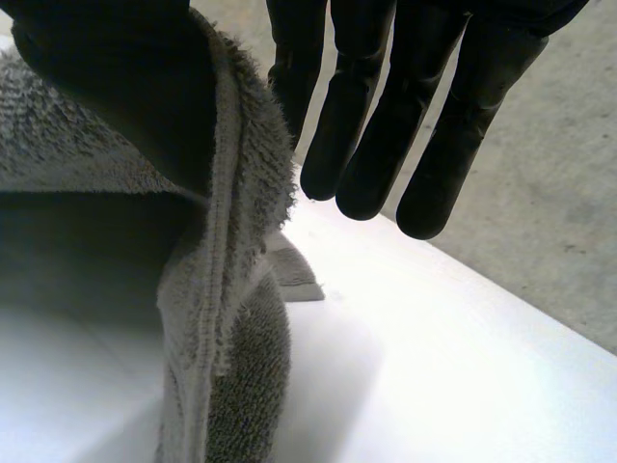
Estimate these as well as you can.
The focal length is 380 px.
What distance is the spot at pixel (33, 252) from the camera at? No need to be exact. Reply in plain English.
Roughly 9 inches from the viewpoint.
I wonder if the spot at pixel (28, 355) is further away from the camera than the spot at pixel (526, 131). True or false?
false
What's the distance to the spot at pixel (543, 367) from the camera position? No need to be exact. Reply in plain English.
Looks like 16 inches.
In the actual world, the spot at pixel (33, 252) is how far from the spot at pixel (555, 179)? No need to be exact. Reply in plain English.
It comes to 25 inches.
